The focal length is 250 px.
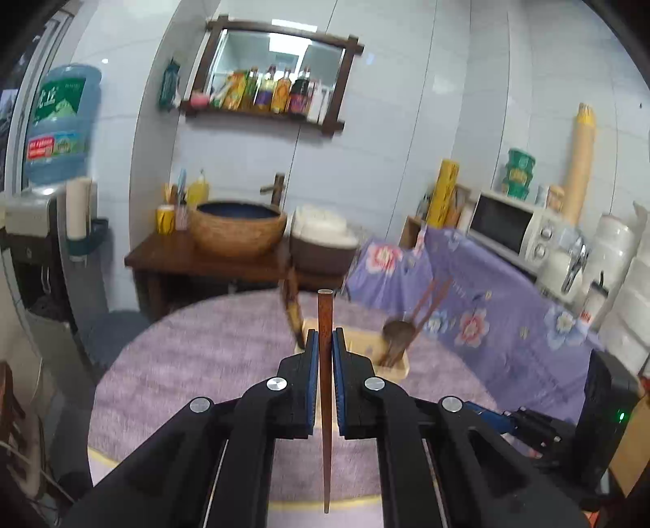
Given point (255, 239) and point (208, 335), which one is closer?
point (208, 335)

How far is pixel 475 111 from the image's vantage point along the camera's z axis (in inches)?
39.83

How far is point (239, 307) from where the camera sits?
1.894 feet

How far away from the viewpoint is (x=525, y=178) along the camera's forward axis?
30.58 inches

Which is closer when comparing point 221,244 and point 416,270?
point 221,244

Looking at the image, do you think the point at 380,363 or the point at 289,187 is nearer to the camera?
the point at 380,363

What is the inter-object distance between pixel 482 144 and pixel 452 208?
1.369 ft

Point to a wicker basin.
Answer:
[238, 231]

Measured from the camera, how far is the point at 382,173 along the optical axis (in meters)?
1.218

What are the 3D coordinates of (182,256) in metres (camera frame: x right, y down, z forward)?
(-0.494, -0.055, 0.758)

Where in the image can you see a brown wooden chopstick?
[325, 406]

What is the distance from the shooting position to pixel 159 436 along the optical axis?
49mm

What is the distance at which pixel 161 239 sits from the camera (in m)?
0.848

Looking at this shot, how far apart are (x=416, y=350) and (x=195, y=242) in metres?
0.791

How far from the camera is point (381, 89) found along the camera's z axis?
39.50 inches

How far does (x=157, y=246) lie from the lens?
0.779 metres

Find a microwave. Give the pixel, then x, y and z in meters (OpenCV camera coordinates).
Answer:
(512, 231), at (0.743, -0.164, 0.784)

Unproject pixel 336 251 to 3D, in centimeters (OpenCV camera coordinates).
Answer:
(3.3, -6.8, 79.6)

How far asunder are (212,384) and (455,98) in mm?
1731

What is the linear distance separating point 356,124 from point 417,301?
0.881m
